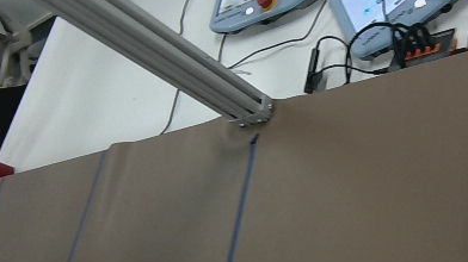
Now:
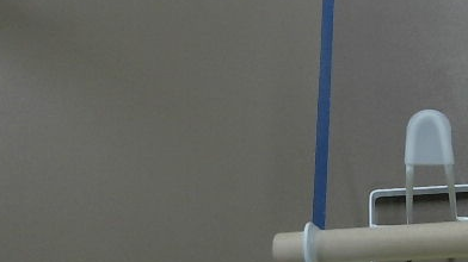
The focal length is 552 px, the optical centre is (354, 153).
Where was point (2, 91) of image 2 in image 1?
[299, 177]
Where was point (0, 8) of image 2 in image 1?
[294, 117]
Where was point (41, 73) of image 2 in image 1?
[324, 162]
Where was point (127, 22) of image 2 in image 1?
[383, 119]
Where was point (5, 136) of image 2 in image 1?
[302, 211]
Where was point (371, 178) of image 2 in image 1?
out of view
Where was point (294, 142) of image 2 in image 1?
out of view
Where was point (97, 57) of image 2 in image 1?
[363, 148]
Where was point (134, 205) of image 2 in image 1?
out of view
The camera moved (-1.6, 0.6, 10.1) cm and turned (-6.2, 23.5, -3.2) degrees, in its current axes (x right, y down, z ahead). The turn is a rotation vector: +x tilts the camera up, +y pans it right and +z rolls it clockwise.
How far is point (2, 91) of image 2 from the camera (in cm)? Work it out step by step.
Match in image 1: (299, 177)
Lens distortion: small
With the camera's turn undone = (299, 177) rotated by (6.2, -23.5, 3.2) degrees = (46, 105)
Shift in x = 46 - 2 = 44 px
Pixels from centre = 46 - 354 = -308 px
Depth = (focal length · move right - pixels from centre · move ahead) / shift = (552 · (-1.6) - (-308) · 10.1) / 44 = (-883.2 - (-3110.8)) / 44 = 2227.6 / 44 = 50.6 cm
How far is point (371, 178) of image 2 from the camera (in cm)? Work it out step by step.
Match in image 1: out of view, so can't triangulate
Depth ≈ 40.2 cm
